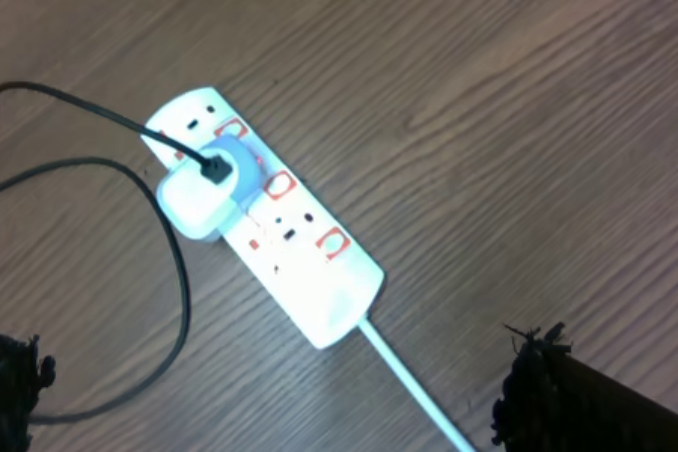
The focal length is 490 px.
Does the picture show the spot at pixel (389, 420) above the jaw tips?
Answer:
no
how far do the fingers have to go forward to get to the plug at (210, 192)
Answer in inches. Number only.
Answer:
8.1
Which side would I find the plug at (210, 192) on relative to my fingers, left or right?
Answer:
left
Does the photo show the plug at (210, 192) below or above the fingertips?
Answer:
above
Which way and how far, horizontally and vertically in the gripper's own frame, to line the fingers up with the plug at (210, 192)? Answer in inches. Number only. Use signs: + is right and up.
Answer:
(-1.7, -2.4)
